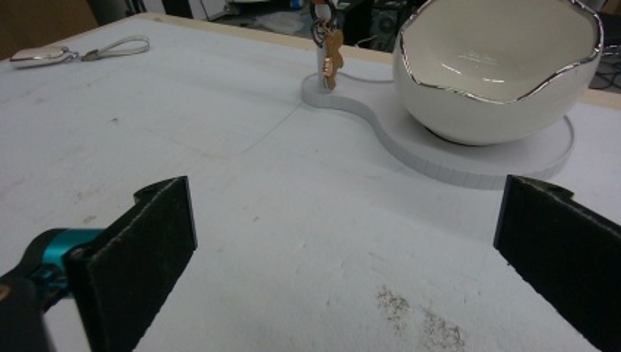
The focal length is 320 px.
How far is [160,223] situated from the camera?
0.074m

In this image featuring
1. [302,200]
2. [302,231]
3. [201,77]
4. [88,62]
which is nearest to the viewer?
[302,231]

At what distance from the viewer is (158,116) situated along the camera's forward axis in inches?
13.34

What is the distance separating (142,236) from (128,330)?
1.9 centimetres

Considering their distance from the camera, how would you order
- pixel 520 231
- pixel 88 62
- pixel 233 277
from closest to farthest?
pixel 520 231, pixel 233 277, pixel 88 62

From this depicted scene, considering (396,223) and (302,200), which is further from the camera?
(302,200)

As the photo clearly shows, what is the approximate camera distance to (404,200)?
0.237 m

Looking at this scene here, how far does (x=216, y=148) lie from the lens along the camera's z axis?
293 mm

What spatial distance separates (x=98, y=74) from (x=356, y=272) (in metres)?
0.438

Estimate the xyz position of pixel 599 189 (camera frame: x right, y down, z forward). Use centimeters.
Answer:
(21.7, 1.0, 23.6)

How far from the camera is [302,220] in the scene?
0.747ft

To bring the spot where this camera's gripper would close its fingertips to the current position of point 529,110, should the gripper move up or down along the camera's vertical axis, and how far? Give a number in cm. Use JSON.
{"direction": "up", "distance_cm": 5.1}

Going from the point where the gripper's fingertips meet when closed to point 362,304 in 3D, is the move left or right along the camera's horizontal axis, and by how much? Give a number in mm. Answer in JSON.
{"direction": "right", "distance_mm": 21}

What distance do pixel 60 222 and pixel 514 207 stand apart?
287 mm

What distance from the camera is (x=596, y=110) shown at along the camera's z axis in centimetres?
31.0

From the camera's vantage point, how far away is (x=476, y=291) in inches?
7.24

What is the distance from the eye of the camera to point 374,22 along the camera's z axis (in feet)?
5.211

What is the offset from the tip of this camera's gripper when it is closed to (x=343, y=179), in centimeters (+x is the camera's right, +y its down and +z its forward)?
(1.8, -0.6, 14.4)

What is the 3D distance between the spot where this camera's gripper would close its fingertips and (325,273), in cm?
9.9

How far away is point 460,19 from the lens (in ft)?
0.884

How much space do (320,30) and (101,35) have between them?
1.497ft

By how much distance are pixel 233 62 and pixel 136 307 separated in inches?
16.32

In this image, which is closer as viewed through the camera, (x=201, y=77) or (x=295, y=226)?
(x=295, y=226)

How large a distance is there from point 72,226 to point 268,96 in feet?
0.727

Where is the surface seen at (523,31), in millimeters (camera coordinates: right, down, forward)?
(178, -121, 262)

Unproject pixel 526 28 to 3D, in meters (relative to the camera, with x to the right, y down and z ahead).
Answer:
(0.178, -0.121, 0.259)

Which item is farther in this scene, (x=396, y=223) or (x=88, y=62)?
(x=88, y=62)
